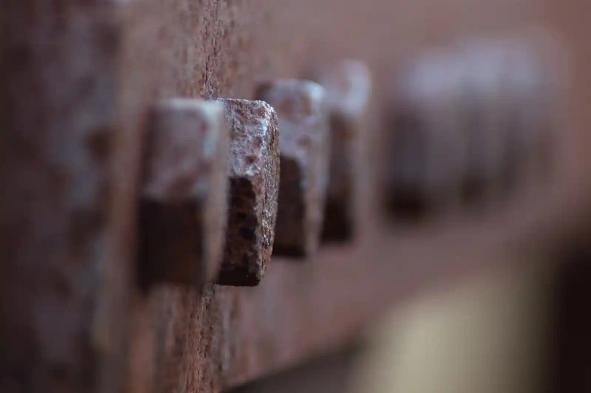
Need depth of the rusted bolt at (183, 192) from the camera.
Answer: around 9.0in
